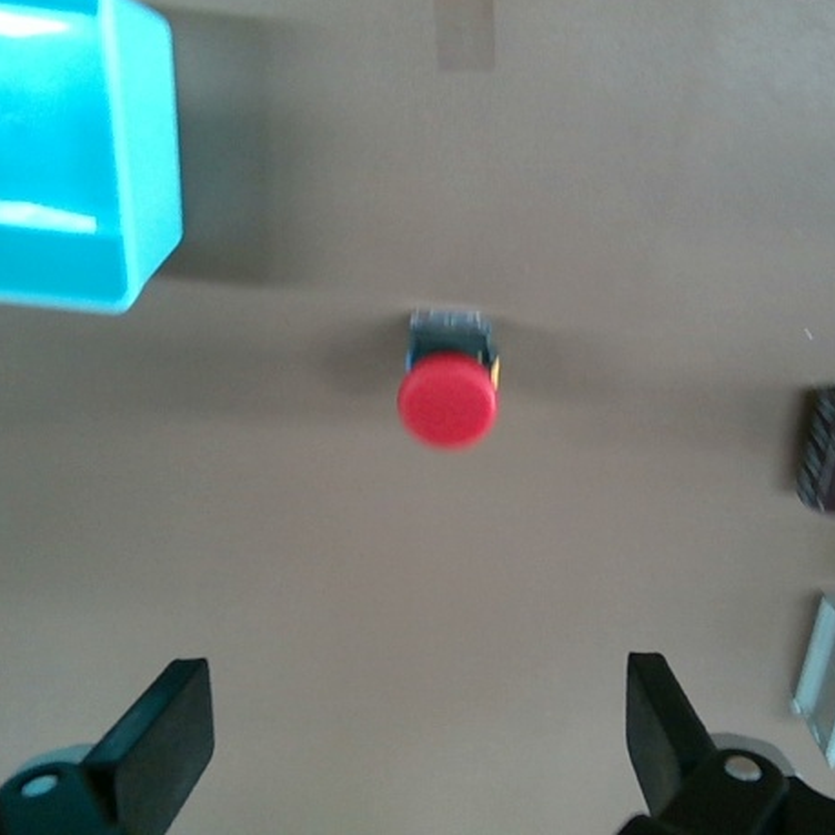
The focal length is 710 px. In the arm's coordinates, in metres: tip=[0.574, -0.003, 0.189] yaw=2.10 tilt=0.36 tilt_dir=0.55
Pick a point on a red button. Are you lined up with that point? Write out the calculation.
Red button: pixel (448, 399)
Spot straight below the gripper: (437, 419)
Offset right in the image ≈ 0.005 m
Offset up in the image ≈ 0.009 m
Image right, in the arm's axes = (cos(yaw), sin(yaw)) = (cos(2.10), sin(2.10)) = (-0.505, 0.863)
Image up, in the arm's axes = (-sin(yaw), cos(yaw)) = (-0.863, -0.505)
Move = offset right · image right + offset up · image up = 0.005 · (-0.505, 0.863) + 0.009 · (-0.863, -0.505) = (-0.010, 0.000) m
Goal = tip + move = (0.574, -0.003) + (-0.010, 0.000) = (0.564, -0.003) m
Length of the move = √((-0.010)² + 0.000²) = 0.010 m
Lined up (within 0.02 m)? 0.010 < 0.02, so yes
